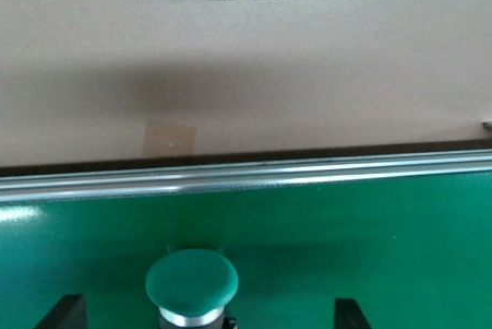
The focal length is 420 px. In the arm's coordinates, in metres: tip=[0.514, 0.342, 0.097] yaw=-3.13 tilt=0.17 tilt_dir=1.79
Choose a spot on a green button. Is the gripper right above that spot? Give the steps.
Green button: pixel (191, 283)
Where the gripper would land: (214, 280)
Error right in the picture: about -0.010 m
Error up in the picture: about -0.002 m
Picture right, in the arm's axes = (cos(yaw), sin(yaw)) = (cos(-3.13), sin(-3.13)) = (-1.000, -0.012)
Picture up, in the arm's axes = (-sin(yaw), cos(yaw)) = (0.012, -1.000)
Move = error right * picture right + error up * picture up = -0.010 * (-1.000, -0.012) + (-0.002) * (0.012, -1.000) = (0.010, 0.002) m
New position = tip + move = (0.514, 0.342) + (0.010, 0.002) = (0.524, 0.344) m
Distance to move = sqrt(0.010^2 + 0.002^2) = 0.010 m
Lined up (within 0.02 m)? 0.010 < 0.02, so yes
